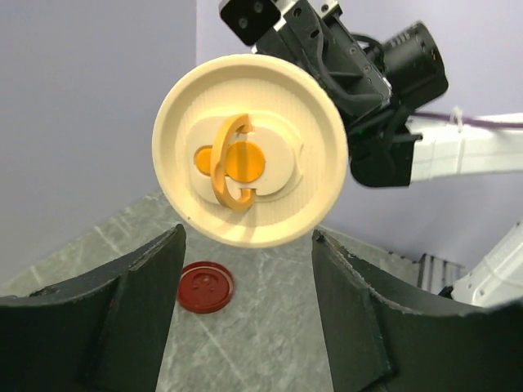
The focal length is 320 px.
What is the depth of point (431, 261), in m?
0.78
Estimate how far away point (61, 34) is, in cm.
53.6
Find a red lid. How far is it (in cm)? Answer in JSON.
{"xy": [206, 289], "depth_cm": 62.8}
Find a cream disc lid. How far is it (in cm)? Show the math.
Location: (251, 151)
Edges: (152, 150), (347, 150)
Span in pixels = 347 - 152 = 195 px
Physical span ~ 11.2 cm
Depth = focal length * physical span / span in pixels = 320 * 11.2 / 195 = 18.4 cm
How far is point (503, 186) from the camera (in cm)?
65.4
